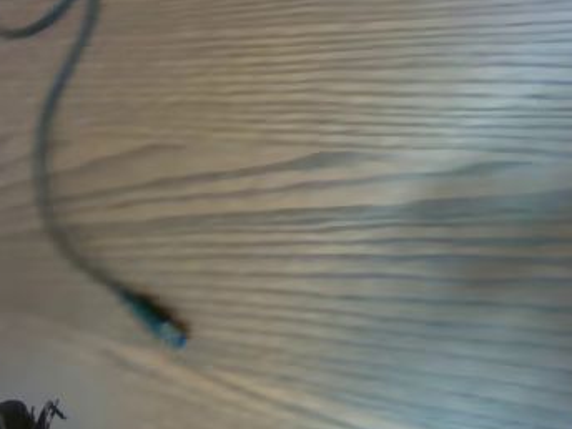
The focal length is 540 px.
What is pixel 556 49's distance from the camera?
0.642ft

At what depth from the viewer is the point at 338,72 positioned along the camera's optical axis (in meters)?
0.24

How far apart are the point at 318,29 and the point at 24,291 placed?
0.26 metres

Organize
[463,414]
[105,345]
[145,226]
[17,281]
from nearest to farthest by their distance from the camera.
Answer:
[463,414], [145,226], [105,345], [17,281]

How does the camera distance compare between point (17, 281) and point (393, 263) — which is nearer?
point (393, 263)

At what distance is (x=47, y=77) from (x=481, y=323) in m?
0.28

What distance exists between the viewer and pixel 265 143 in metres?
0.26

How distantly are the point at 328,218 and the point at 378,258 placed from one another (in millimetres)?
30

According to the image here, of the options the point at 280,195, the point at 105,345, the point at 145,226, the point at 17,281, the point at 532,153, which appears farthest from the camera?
the point at 17,281

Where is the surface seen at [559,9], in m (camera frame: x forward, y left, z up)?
(0.194, -0.100, 0.075)

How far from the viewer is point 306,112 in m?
0.25

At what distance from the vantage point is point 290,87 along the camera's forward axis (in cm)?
25.1

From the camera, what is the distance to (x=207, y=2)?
0.27 metres

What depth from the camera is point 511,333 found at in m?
0.21

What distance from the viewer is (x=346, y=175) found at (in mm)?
242

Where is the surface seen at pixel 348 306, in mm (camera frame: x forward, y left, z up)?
(248, -29, -43)

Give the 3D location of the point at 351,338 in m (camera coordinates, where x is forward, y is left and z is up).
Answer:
(0.249, -0.031, -0.058)

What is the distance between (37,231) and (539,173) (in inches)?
11.64

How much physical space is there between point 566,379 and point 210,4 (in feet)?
0.76

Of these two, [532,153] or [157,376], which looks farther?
[157,376]

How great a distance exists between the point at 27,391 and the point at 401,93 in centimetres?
32.1

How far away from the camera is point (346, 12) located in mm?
234

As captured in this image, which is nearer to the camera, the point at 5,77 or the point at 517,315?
the point at 517,315
